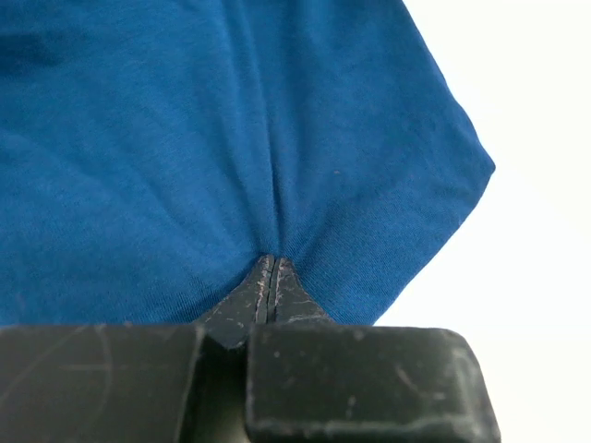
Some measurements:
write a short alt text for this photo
a dark gripper pinching a piece of blue fabric over a white background.
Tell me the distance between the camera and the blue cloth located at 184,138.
Approx. 0.140 meters.
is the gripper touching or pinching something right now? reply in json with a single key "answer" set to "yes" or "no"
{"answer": "yes"}
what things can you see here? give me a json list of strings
["cloth", "gripper fingers", "white surface"]
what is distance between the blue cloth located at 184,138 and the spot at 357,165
Approx. 0.074 meters.
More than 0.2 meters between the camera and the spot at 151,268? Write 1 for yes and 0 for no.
0
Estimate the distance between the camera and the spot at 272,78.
Approx. 0.163 meters.
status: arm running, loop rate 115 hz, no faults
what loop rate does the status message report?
the loop rate is 115 hz.
